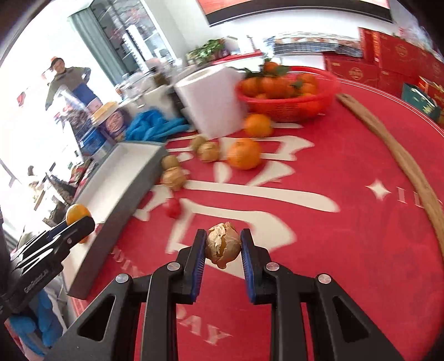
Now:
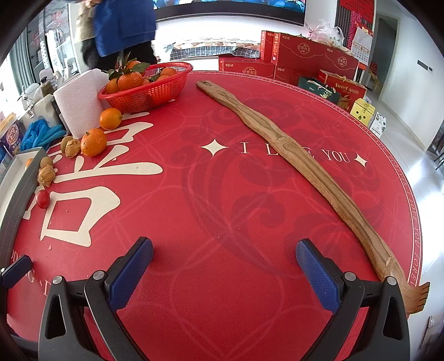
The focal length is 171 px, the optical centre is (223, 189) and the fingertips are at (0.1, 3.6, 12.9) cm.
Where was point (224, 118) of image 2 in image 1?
[379, 152]
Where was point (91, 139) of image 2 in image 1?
[247, 152]
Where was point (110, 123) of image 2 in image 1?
[258, 131]
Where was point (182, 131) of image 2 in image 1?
[345, 160]
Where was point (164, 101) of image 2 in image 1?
[315, 115]
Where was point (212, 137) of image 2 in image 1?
[373, 174]
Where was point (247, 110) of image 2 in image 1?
[398, 146]
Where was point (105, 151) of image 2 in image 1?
[260, 166]
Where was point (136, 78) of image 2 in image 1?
[283, 84]
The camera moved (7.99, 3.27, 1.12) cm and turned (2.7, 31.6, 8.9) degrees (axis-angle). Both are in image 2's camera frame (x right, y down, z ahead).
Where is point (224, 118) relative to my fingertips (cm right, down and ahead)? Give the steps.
Match in image 1: (379, 152)
Lens distortion: too large to triangulate
Estimated depth ≈ 20.9 cm
Right of the camera ≈ 0.1 cm
Down from the camera ≈ -9.2 cm
Offset = (right, down, depth) − fingertips = (0.1, -9.2, 20.9) − (0.1, 3.6, 12.9) = (0.0, -12.8, 8.0) cm
Between the fingers? no
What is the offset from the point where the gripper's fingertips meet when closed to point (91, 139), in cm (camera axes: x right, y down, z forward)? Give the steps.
Match in image 1: (247, 152)
Lens distortion: too large to triangulate
Estimated depth ≈ 15.3 cm
Right of the camera ≈ -15.7 cm
Down from the camera ≈ -6.0 cm
Offset = (right, down, depth) − fingertips = (-15.7, -6.0, 15.3) − (0.1, 3.6, 12.9) = (-15.8, -9.6, 2.4) cm
Between the fingers? no
